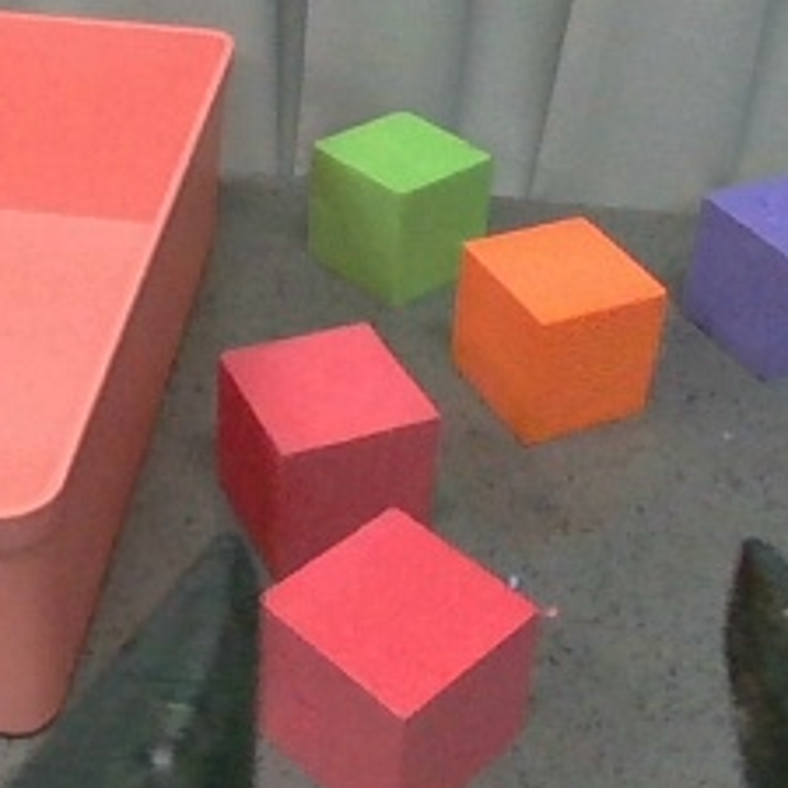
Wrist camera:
For the block at x=397, y=642, the width is 8.4 centimetres.
The camera depth at the block at x=397, y=642 is 39.3 centimetres.
